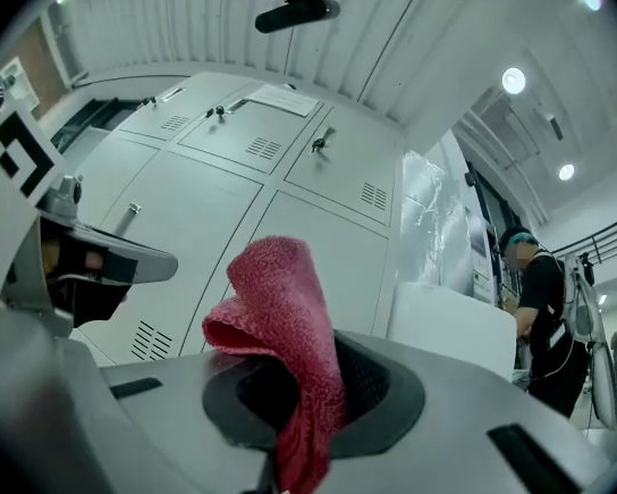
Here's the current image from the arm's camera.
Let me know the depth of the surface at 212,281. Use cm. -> 24.9
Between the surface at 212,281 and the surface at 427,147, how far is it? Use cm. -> 168.0
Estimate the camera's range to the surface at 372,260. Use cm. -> 32.3
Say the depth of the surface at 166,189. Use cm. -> 28.1
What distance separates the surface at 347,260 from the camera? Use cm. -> 31.1
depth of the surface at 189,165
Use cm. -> 31.0
